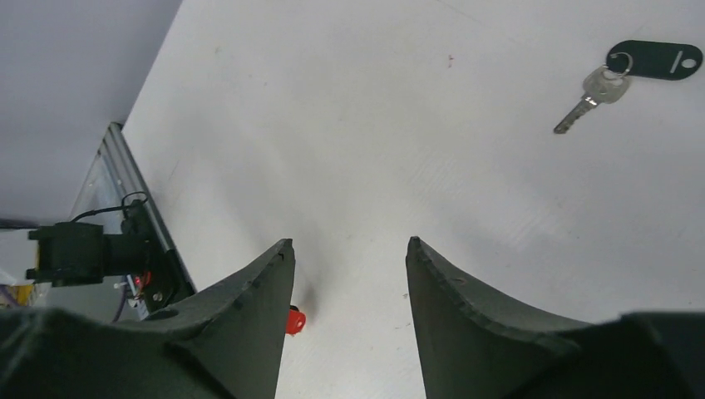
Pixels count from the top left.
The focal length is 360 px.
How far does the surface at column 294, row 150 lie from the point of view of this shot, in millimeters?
Maybe 405 mm.

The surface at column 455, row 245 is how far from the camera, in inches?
Roughly 11 in from the viewpoint.

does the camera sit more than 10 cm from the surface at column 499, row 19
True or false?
True.

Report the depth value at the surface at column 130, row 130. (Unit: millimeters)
656 mm, roughly.

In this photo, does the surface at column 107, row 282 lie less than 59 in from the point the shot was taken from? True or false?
True.

